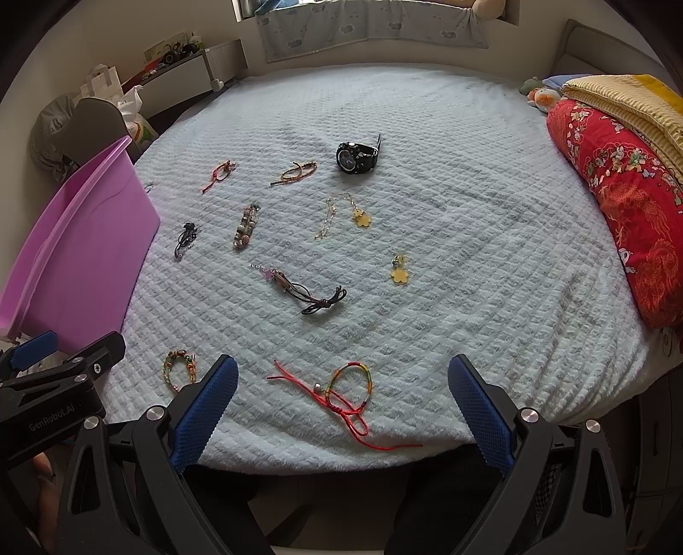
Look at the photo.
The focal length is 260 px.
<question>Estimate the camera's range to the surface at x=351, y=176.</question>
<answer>The depth is 40.0 centimetres.</answer>
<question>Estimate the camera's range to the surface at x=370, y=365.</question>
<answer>The depth is 24.7 centimetres.</answer>
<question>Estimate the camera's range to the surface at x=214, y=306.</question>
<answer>The depth is 29.6 centimetres.</answer>
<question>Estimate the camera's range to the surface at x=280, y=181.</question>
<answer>The depth is 40.9 centimetres.</answer>
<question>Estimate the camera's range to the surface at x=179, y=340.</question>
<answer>The depth is 27.5 centimetres.</answer>
